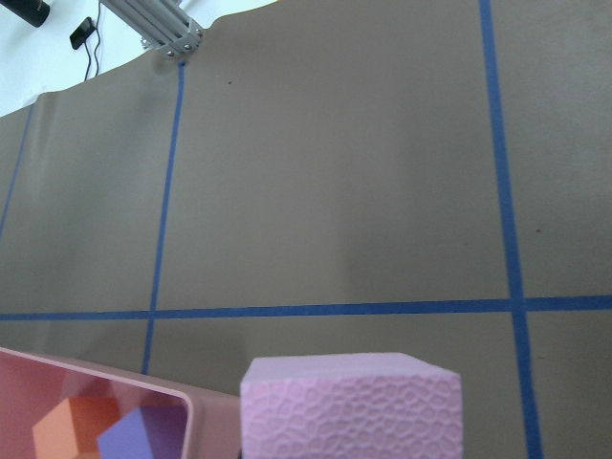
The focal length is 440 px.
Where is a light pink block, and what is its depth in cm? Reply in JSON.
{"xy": [349, 405], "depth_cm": 10.4}
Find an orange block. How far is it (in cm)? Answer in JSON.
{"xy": [67, 434], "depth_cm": 43.8}
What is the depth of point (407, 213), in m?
0.403
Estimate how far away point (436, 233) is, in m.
0.384
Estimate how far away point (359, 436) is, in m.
0.102
